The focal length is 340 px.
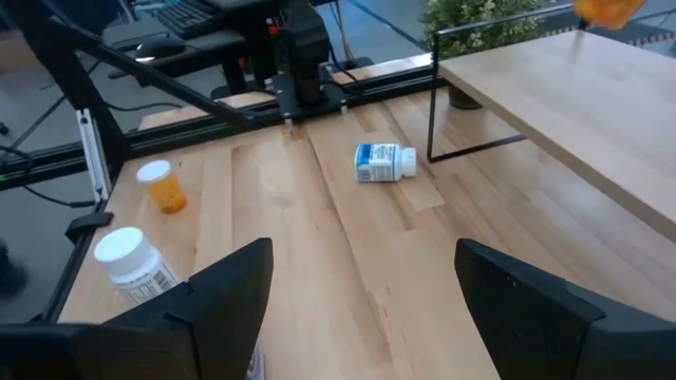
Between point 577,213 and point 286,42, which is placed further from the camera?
point 286,42

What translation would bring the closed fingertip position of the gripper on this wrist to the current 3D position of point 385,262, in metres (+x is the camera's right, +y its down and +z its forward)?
(0.043, 0.058, 0.270)

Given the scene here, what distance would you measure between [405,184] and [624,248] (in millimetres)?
249

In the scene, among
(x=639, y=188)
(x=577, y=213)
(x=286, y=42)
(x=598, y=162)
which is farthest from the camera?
(x=286, y=42)

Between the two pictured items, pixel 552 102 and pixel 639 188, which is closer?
pixel 639 188

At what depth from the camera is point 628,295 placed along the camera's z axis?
316 mm

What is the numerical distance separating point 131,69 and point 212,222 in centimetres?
29.8

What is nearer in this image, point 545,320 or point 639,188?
point 545,320

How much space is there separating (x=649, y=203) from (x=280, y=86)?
2.075 ft

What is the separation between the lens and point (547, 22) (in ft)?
1.498

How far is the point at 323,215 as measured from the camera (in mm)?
447

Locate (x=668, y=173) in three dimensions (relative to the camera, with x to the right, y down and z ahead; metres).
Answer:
(0.220, -0.013, 0.226)

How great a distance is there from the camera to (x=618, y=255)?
13.70 inches

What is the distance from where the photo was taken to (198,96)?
23.11 inches

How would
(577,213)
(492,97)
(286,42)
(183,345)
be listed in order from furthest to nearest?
(286,42) → (577,213) → (492,97) → (183,345)

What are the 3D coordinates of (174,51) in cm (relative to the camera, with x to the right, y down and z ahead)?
(-40.9, -36.0, 86.6)

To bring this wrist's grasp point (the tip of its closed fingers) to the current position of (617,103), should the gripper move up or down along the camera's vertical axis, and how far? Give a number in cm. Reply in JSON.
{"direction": "up", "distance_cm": 9.6}

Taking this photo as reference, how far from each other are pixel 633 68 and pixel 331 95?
44.3 centimetres

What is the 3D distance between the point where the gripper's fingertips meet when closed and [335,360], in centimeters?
23.6

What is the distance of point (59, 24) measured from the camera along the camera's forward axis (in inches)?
18.81

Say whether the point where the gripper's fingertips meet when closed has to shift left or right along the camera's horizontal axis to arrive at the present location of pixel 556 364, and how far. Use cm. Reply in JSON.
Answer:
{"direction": "right", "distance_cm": 3.2}

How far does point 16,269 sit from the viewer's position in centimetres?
45.7

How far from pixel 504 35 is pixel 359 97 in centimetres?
26.9

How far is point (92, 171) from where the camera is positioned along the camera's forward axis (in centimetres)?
53.9

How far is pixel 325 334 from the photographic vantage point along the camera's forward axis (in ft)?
1.066

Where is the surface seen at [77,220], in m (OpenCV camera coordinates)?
(-0.373, 0.039, 0.491)

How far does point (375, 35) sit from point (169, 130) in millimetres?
2840
